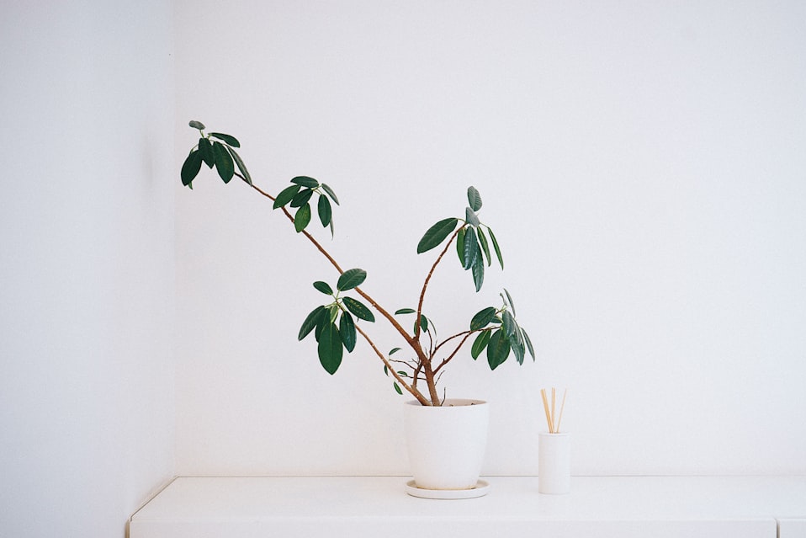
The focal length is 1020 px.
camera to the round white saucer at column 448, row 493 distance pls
1.88m.
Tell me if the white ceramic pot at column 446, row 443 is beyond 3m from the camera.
No.
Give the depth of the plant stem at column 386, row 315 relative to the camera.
1.91m.
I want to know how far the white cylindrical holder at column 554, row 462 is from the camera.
1.92m.
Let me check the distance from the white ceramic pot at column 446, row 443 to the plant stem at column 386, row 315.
0.26m.
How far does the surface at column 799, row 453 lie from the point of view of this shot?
2.11m.
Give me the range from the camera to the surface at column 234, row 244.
2.08m.
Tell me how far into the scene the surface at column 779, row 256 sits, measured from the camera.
2.12m.
